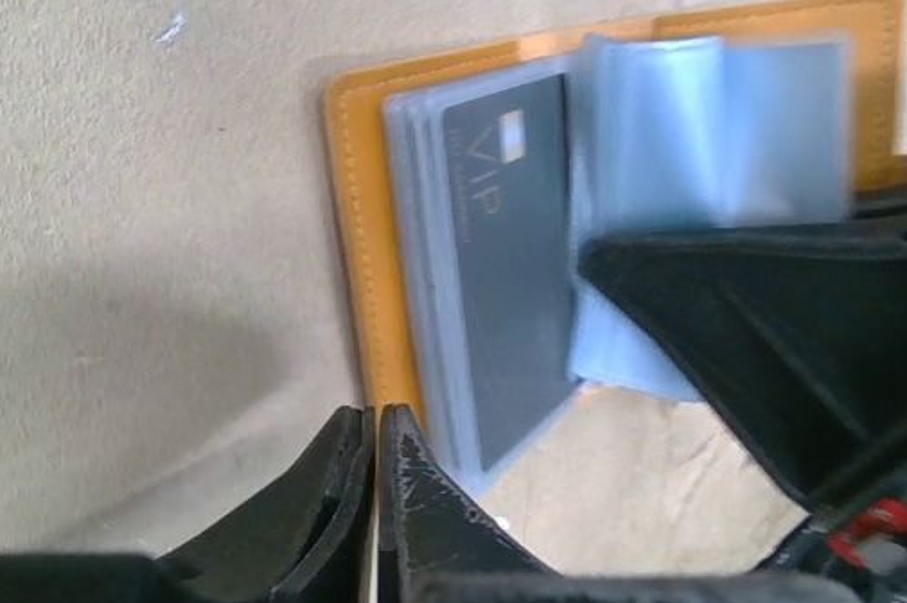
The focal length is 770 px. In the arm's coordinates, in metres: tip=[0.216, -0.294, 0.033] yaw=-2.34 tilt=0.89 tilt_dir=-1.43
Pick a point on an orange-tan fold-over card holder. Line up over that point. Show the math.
Orange-tan fold-over card holder: pixel (862, 11)
Going straight down, the gripper lands at: (310, 390)
Error right in the image ≈ 0.117 m
Error up in the image ≈ 0.085 m
Image right, in the arm's axes = (cos(yaw), sin(yaw)) = (cos(-2.34), sin(-2.34)) = (-0.696, -0.718)
Image up, in the arm's axes = (-sin(yaw), cos(yaw)) = (0.718, -0.696)
Move = error right × image right + error up × image up = 0.117 × (-0.696, -0.718) + 0.085 × (0.718, -0.696) = (-0.020, -0.143) m
New position = tip + move = (0.216, -0.294) + (-0.020, -0.143) = (0.196, -0.437) m
Distance to move = √((-0.020)² + (-0.143)²) = 0.144 m
Lined up before the move (within 0.02 m)? 0.144 ≥ 0.02, so no
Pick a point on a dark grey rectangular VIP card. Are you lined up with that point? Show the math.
Dark grey rectangular VIP card: pixel (503, 128)
Going straight down, the gripper lands at: (310, 390)
Error right in the image ≈ 0.041 m
Error up in the image ≈ 0.057 m
Image right, in the arm's axes = (cos(yaw), sin(yaw)) = (cos(-2.34), sin(-2.34)) = (-0.696, -0.718)
Image up, in the arm's axes = (-sin(yaw), cos(yaw)) = (0.718, -0.696)
Move = error right × image right + error up × image up = 0.041 × (-0.696, -0.718) + 0.057 × (0.718, -0.696) = (0.012, -0.069) m
New position = tip + move = (0.216, -0.294) + (0.012, -0.069) = (0.228, -0.363) m
Distance to move = √(0.012² + (-0.069)²) = 0.070 m
Lined up (within 0.02 m)? 0.070 ≥ 0.02, so no
